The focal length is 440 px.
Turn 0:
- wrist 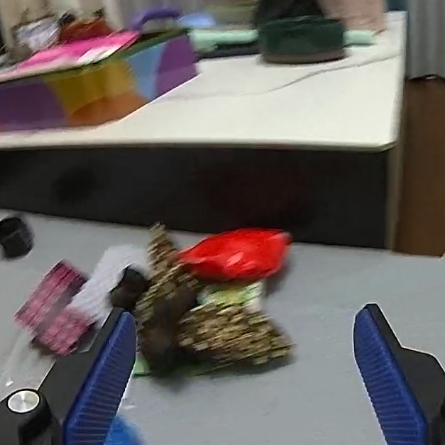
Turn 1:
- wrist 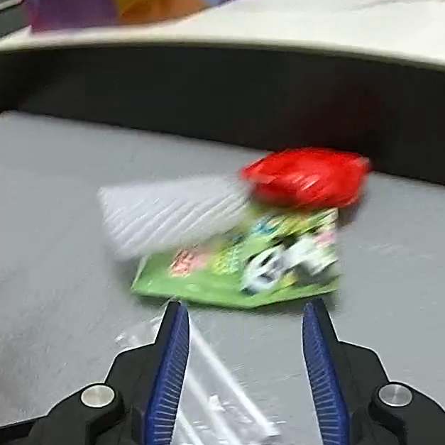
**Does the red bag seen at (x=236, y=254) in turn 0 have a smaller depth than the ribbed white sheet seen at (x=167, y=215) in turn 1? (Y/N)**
N.

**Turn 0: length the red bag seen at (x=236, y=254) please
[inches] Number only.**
3.6

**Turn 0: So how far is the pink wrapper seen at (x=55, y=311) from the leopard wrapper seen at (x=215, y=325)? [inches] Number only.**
5.2

